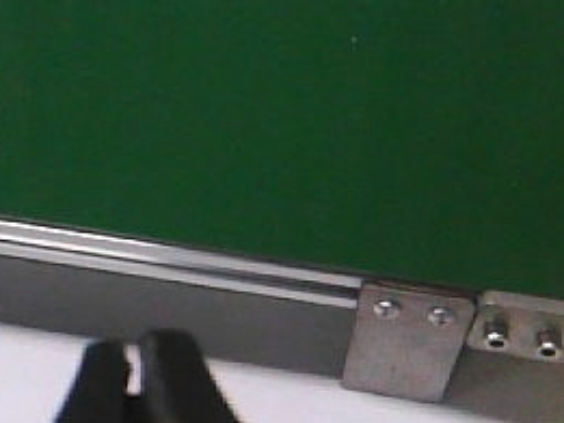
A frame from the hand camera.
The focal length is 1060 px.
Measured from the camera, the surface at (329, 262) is 325 millimeters away.
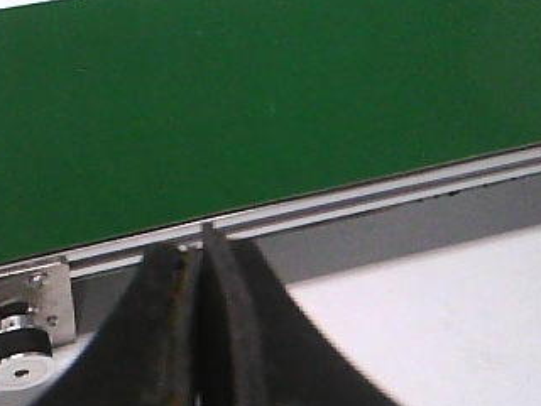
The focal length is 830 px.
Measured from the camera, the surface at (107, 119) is 370 millimeters away.
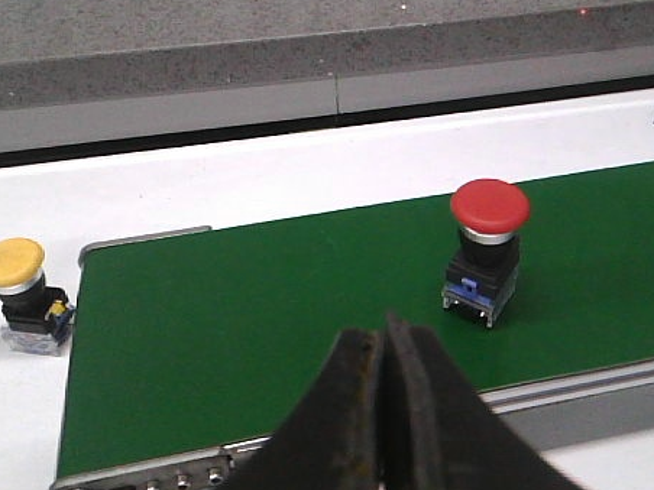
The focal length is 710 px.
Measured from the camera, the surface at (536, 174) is 570 millimeters away.
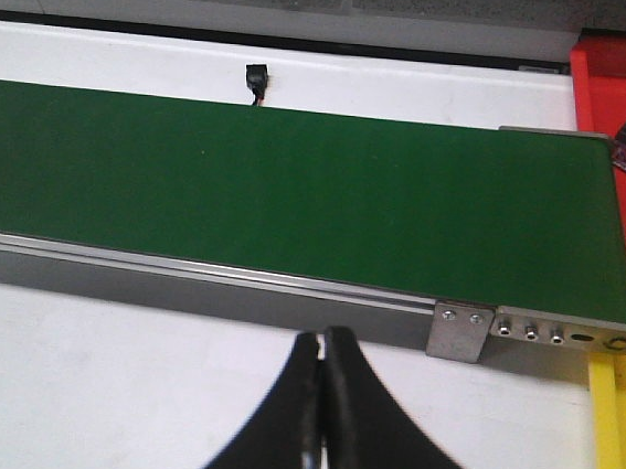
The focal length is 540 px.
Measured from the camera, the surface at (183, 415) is 353 millimeters away.
